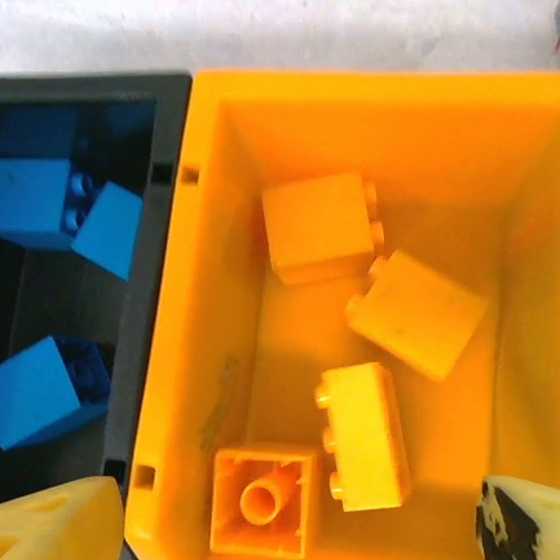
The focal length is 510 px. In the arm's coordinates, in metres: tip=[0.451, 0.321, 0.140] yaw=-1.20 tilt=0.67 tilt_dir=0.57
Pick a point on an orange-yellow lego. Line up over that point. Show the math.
Orange-yellow lego: pixel (364, 436)
Where the gripper would land: (334, 460)
Gap right in the picture ≈ 0.010 m
Gap up in the picture ≈ 0.008 m
Picture right, in the arm's axes = (cos(yaw), sin(yaw)) = (cos(-1.20), sin(-1.20)) = (0.362, -0.932)
Picture up, in the arm's axes = (-sin(yaw), cos(yaw)) = (0.932, 0.362)
Move = gap right × picture right + gap up × picture up = 0.010 × (0.362, -0.932) + 0.008 × (0.932, 0.362) = (0.011, -0.006) m
Target = tip + move = (0.451, 0.321) + (0.011, -0.006) = (0.462, 0.315) m
Distance to move = √(0.011² + (-0.006)²) = 0.013 m
Lined up to begin with (within 0.02 m)? 0.013 < 0.02, so yes
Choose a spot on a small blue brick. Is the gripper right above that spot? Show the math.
Small blue brick: pixel (42, 393)
Where the gripper would land: (334, 460)
Gap right in the picture ≈ -0.116 m
Gap up in the picture ≈ 0.024 m
Picture right, in the arm's axes = (cos(yaw), sin(yaw)) = (cos(-1.20), sin(-1.20)) = (0.362, -0.932)
Picture up, in the arm's axes = (-sin(yaw), cos(yaw)) = (0.932, 0.362)
Move = gap right × picture right + gap up × picture up = -0.116 × (0.362, -0.932) + 0.024 × (0.932, 0.362) = (-0.020, 0.117) m
Target = tip + move = (0.451, 0.321) + (-0.020, 0.117) = (0.431, 0.438) m
Distance to move = √((-0.020)² + 0.117²) = 0.119 m
Lined up (within 0.02 m)? 0.119 ≥ 0.02, so no
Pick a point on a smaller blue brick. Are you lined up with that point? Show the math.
Smaller blue brick: pixel (39, 199)
Where the gripper would land: (334, 460)
Gap right in the picture ≈ -0.123 m
Gap up in the picture ≈ 0.105 m
Picture right, in the arm's axes = (cos(yaw), sin(yaw)) = (cos(-1.20), sin(-1.20)) = (0.362, -0.932)
Picture up, in the arm's axes = (-sin(yaw), cos(yaw)) = (0.932, 0.362)
Move = gap right × picture right + gap up × picture up = -0.123 × (0.362, -0.932) + 0.105 × (0.932, 0.362) = (0.053, 0.153) m
Target = tip + move = (0.451, 0.321) + (0.053, 0.153) = (0.504, 0.474) m
Distance to move = √(0.053² + 0.153²) = 0.162 m
Lined up (within 0.02 m)? 0.162 ≥ 0.02, so no
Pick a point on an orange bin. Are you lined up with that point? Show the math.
Orange bin: pixel (486, 167)
Where the gripper would land: (334, 460)
Gap right in the picture ≈ 0.055 m
Gap up in the picture ≈ 0.099 m
Picture right, in the arm's axes = (cos(yaw), sin(yaw)) = (cos(-1.20), sin(-1.20)) = (0.362, -0.932)
Picture up, in the arm's axes = (-sin(yaw), cos(yaw)) = (0.932, 0.362)
Move = gap right × picture right + gap up × picture up = 0.055 × (0.362, -0.932) + 0.099 × (0.932, 0.362) = (0.112, -0.015) m
Target = tip + move = (0.451, 0.321) + (0.112, -0.015) = (0.563, 0.306) m
Distance to move = √(0.112² + (-0.015)²) = 0.113 m
Lined up (within 0.02 m)? 0.113 ≥ 0.02, so no
